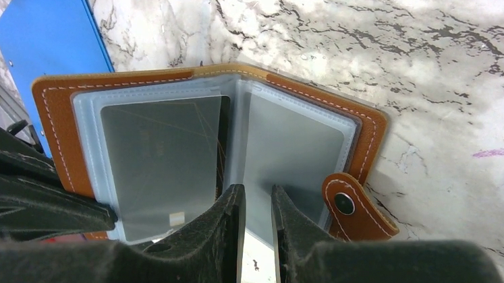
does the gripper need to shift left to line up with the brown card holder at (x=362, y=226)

No.

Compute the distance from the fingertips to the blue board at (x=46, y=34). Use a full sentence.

The blue board is located 27.8cm from the end effector's fingertips.

